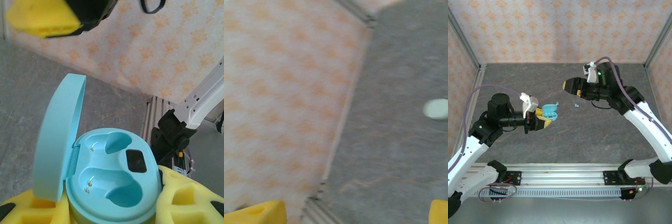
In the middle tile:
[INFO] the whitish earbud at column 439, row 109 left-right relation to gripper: right
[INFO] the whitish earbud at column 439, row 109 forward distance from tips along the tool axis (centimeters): 35.1
